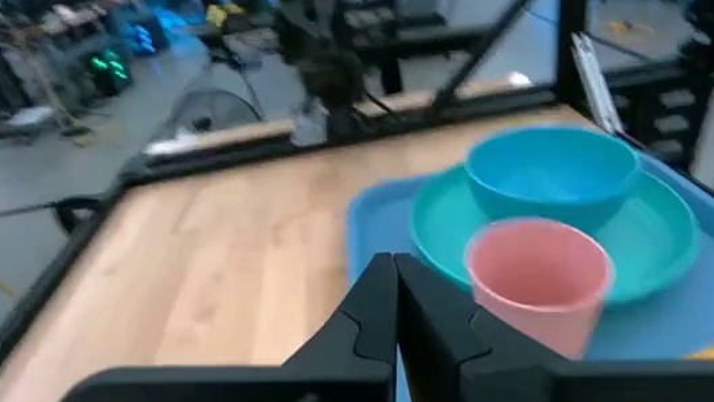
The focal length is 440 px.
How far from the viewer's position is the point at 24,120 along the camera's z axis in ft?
13.145

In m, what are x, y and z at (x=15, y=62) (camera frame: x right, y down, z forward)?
(-3.282, -1.331, 4.048)

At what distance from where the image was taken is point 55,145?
380.3 centimetres

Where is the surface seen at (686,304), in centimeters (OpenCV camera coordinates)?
(26.2, 8.2, 35.0)

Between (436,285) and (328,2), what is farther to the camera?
(328,2)

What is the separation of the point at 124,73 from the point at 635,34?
504.3 cm

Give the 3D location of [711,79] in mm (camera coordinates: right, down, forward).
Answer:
(575, -196, 703)

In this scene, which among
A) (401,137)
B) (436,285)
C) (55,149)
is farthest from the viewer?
(55,149)

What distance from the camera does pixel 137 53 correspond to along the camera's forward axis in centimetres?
501.1

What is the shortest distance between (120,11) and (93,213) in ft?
16.857

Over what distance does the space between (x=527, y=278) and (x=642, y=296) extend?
0.096m

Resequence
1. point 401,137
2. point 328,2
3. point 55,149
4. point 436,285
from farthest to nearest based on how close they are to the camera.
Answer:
point 55,149, point 401,137, point 328,2, point 436,285

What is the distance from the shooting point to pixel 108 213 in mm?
658

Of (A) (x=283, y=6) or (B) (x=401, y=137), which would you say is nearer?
(A) (x=283, y=6)

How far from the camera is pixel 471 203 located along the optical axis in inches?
20.01

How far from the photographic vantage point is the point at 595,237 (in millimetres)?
419

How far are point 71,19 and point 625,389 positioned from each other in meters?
5.543

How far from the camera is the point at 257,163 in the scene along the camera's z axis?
726 millimetres

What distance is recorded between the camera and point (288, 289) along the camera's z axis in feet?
1.499

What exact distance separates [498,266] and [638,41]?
13.049 feet

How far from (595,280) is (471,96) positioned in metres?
0.560

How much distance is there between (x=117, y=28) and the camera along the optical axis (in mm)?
4759

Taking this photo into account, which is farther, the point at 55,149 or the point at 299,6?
the point at 55,149
